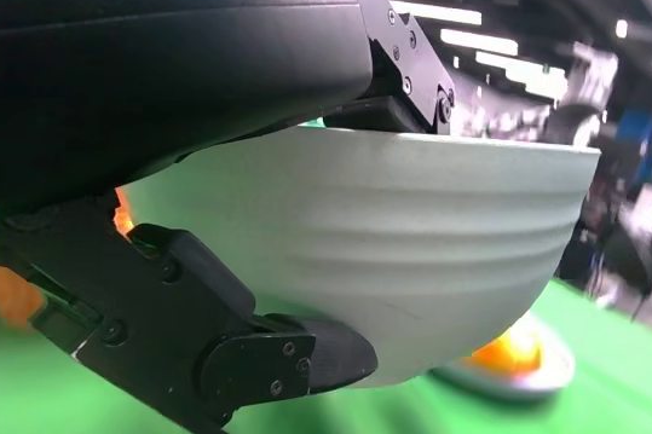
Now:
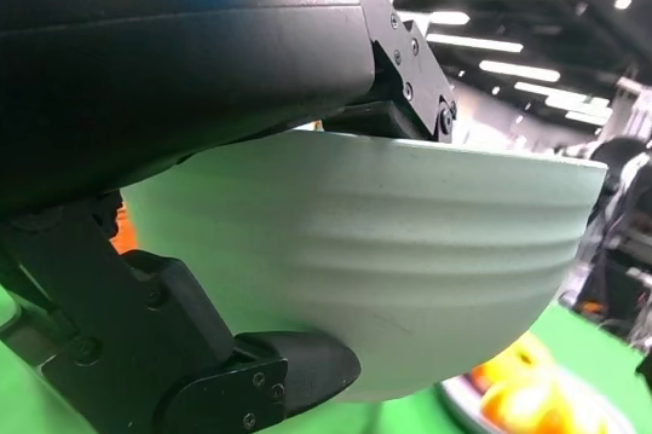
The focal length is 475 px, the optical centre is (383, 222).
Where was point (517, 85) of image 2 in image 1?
[477, 57]
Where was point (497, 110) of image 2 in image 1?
[457, 81]
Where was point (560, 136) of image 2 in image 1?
[518, 107]
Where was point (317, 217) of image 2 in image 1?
moved
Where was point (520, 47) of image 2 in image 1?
[480, 17]
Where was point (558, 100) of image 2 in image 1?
[517, 73]
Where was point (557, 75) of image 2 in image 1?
[515, 46]
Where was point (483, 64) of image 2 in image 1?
[443, 35]
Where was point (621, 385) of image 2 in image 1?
[570, 323]
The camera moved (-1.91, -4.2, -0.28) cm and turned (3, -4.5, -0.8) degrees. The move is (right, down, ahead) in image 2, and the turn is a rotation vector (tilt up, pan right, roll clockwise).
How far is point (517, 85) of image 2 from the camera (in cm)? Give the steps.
Match in image 1: (477, 57)
Lens distortion: small
Corrected for the turn = (477, 57) rotated by (-3, 4.5, 0.8) degrees = (517, 83)
Shift in y = 83 - 85 = -2 px, too small to triangulate
Estimated depth: about 610.9 cm
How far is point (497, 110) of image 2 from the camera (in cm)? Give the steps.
Match in image 1: (457, 81)
Lens distortion: small
Corrected for the turn = (457, 81) rotated by (-3, 4.5, 0.8) degrees = (496, 107)
Shift in y = 107 - 110 = -3 px, too small to triangulate
Estimated depth: about 620.7 cm
